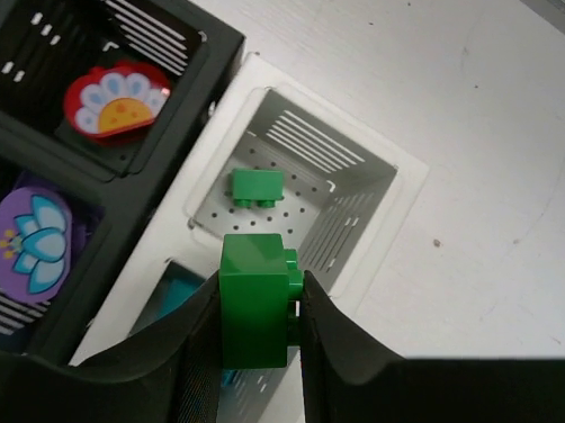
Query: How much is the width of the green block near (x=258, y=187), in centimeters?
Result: 3.2 cm
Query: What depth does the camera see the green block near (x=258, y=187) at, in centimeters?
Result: 27.8 cm
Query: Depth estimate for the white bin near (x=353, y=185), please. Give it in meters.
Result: 0.277 m
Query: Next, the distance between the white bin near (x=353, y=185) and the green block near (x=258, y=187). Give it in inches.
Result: 2.4 in
